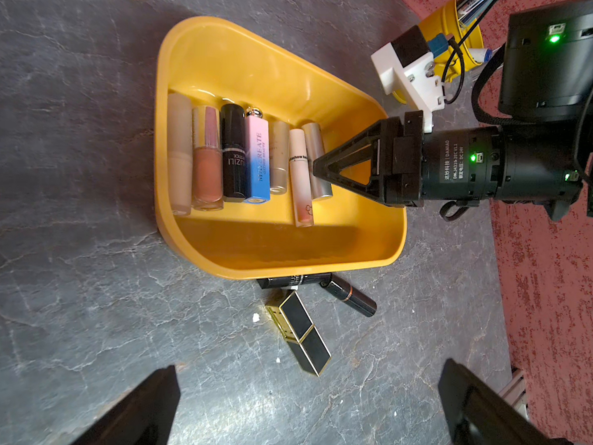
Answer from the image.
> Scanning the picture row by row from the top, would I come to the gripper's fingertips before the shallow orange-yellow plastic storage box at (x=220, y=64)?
no
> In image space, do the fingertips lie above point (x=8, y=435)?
yes
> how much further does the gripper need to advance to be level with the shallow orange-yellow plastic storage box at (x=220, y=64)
18.1 cm
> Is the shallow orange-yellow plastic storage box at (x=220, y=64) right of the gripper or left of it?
left
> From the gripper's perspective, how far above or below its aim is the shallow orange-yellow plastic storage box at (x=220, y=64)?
9.4 cm up
